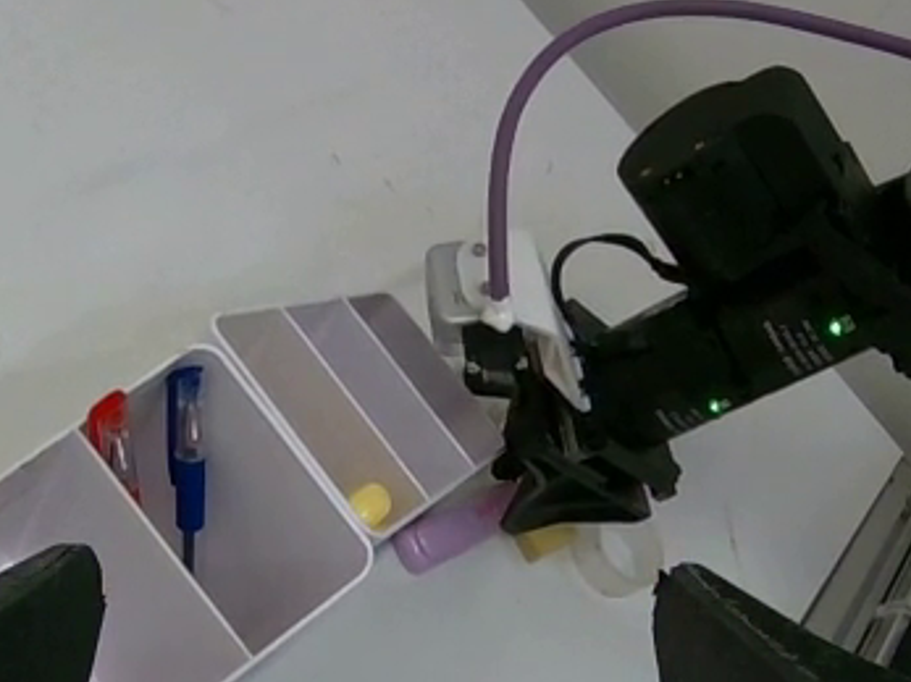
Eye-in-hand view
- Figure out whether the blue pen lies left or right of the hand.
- Left for the blue pen.
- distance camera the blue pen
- The camera is 36 centimeters from the blue pen.
